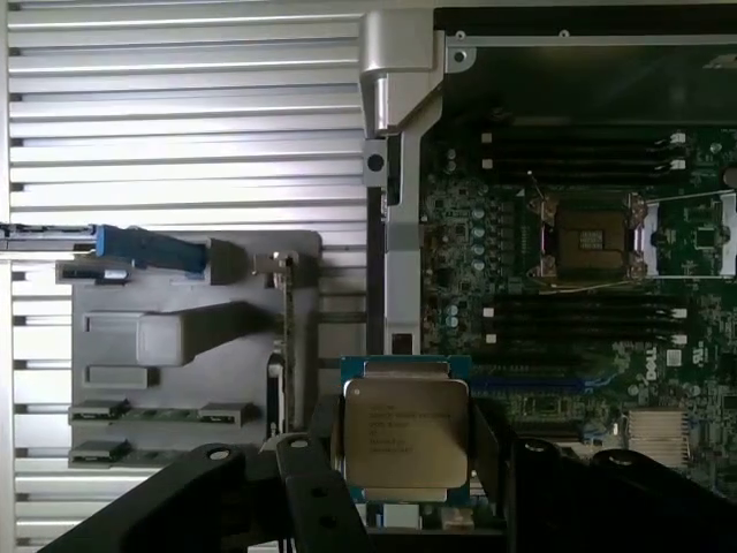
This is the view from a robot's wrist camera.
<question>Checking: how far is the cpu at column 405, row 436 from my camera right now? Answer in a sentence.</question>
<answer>The range from the camera to the cpu at column 405, row 436 is 13.7 cm.</answer>
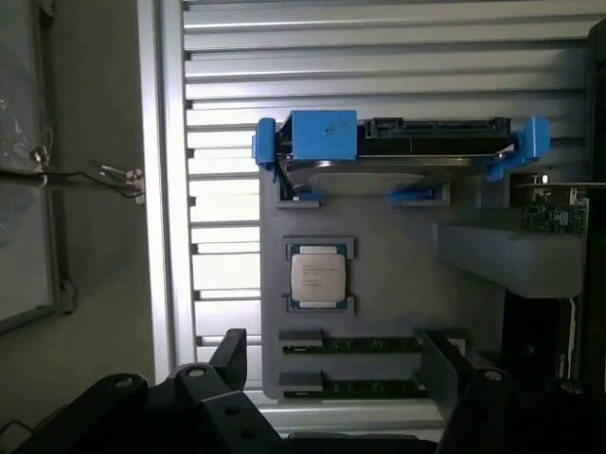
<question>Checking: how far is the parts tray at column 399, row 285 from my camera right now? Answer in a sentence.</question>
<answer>The range from the camera to the parts tray at column 399, row 285 is 30.5 cm.</answer>
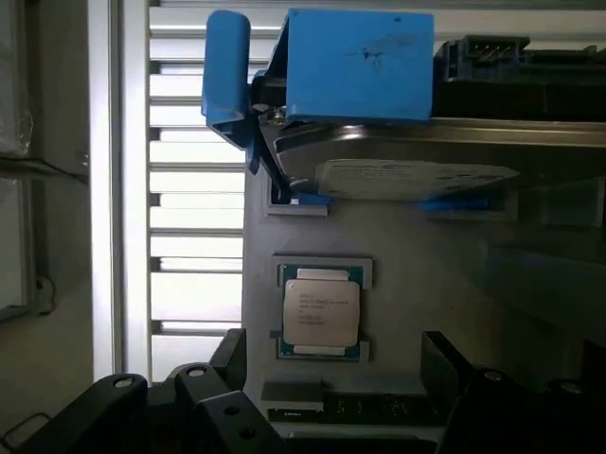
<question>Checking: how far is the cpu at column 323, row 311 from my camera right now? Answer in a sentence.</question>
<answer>The range from the camera to the cpu at column 323, row 311 is 20.8 cm.</answer>
